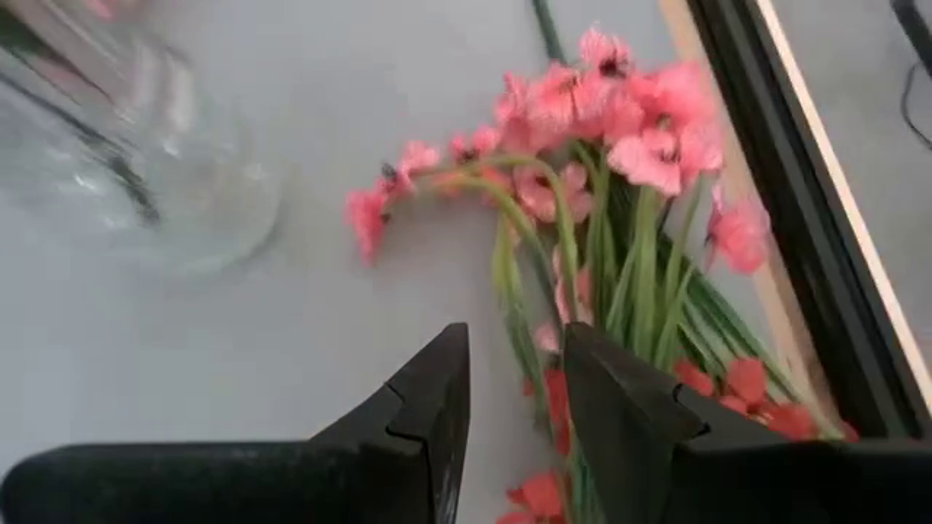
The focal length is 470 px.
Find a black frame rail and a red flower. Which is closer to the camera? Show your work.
Black frame rail: pixel (871, 380), depth ≈ 19.1 cm
Red flower: pixel (746, 379), depth ≈ 17.0 cm
Compare the depths: 17.0 < 19.1
Closer to the camera: red flower
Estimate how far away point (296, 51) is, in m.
0.232
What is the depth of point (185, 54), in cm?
22.8
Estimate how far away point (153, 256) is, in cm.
20.1
